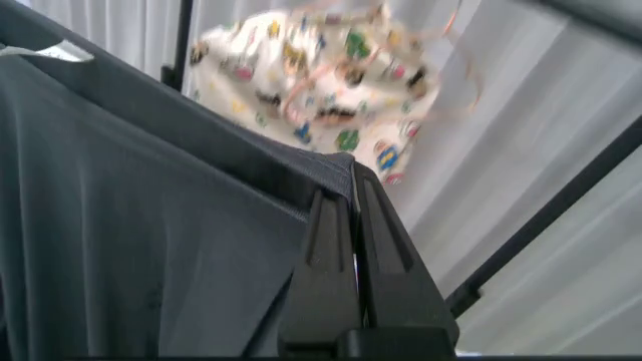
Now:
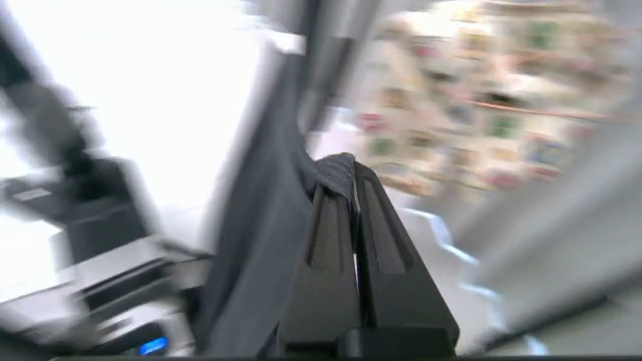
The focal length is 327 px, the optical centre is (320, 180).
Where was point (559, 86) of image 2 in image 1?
[380, 93]
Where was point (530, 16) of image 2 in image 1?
[338, 28]
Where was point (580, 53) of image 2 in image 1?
[390, 61]
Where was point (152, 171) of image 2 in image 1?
out of view
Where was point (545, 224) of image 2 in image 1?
[405, 218]
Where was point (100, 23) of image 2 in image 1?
out of view
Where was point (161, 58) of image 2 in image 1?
out of view
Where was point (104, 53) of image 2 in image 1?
out of view
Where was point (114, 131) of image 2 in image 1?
out of view
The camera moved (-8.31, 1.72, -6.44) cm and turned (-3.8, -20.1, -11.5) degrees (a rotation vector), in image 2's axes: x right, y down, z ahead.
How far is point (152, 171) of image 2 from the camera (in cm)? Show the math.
In image 1: out of view, so can't triangulate
Depth ≈ 126.7 cm
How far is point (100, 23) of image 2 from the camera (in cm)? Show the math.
In image 1: out of view, so can't triangulate
Depth ≈ 170.2 cm
